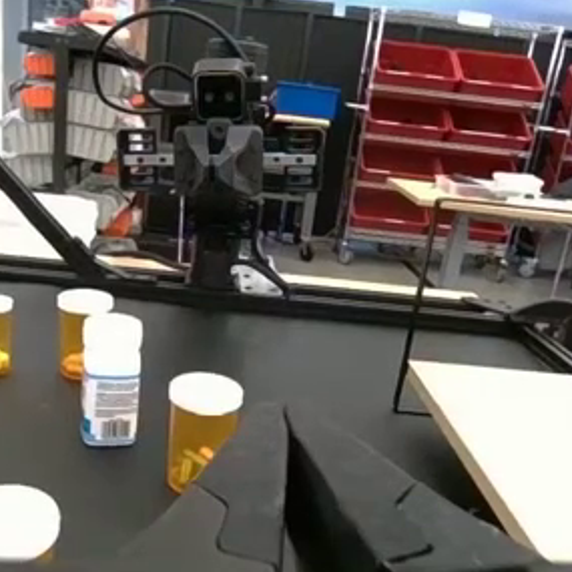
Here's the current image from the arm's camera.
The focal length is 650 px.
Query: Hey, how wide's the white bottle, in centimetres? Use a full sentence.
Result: The span of the white bottle from edge to edge is 3.7 cm.
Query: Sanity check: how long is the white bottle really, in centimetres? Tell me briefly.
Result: End to end, the white bottle spans about 8.9 cm.
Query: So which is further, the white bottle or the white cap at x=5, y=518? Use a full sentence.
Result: Between the white bottle and the white cap at x=5, y=518, the greater distance from the camera belongs to the white bottle.
